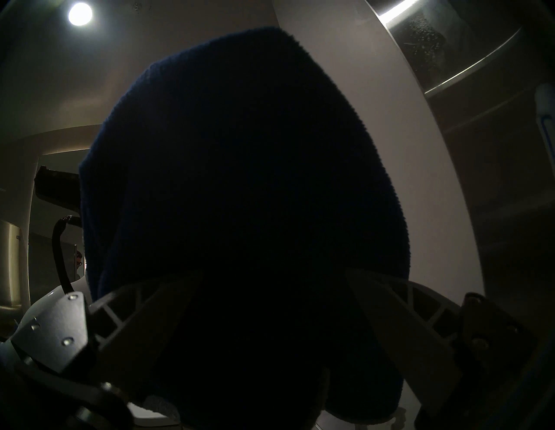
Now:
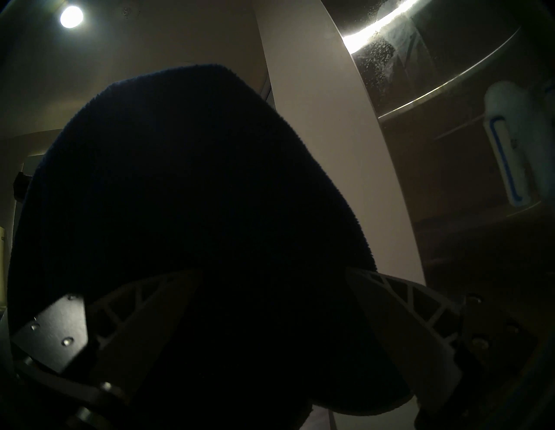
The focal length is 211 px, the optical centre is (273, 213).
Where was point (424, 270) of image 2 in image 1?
[480, 256]
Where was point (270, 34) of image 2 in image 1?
[287, 18]
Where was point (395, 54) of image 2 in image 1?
[438, 30]
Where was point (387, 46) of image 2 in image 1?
[427, 22]
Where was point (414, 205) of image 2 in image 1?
[470, 187]
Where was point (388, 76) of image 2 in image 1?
[432, 52]
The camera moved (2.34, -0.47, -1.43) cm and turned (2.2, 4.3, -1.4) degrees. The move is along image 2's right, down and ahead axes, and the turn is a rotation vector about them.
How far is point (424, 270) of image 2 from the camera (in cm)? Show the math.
In image 1: (480, 256)
Lens distortion: too large to triangulate
Depth by eye ~ 15.6 cm
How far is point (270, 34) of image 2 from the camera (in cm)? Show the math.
In image 1: (287, 18)
Lens distortion: too large to triangulate
Depth by eye ~ 55.4 cm
